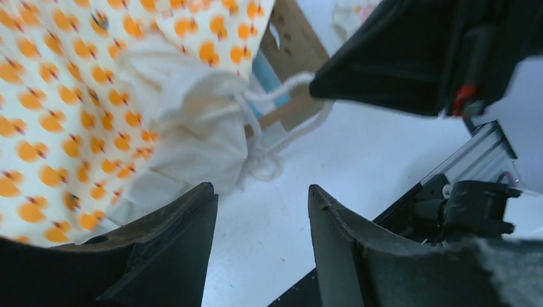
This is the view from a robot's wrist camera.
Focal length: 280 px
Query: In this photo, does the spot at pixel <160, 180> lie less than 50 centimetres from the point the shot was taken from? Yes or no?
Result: Yes.
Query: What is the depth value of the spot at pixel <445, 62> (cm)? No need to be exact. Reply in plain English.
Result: The spot at pixel <445, 62> appears at a camera distance of 14 centimetres.
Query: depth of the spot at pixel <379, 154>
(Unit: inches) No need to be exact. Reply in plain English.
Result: Measured from the camera, the spot at pixel <379, 154> is 19 inches away.
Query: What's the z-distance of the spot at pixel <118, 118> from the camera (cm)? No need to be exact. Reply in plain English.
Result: The camera is separated from the spot at pixel <118, 118> by 23 centimetres.
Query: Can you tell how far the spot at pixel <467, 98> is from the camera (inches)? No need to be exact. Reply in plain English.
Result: The spot at pixel <467, 98> sits 6 inches from the camera.
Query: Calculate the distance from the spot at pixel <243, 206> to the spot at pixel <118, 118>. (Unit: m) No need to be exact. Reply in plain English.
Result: The direct distance between the spot at pixel <243, 206> and the spot at pixel <118, 118> works out to 0.20 metres.
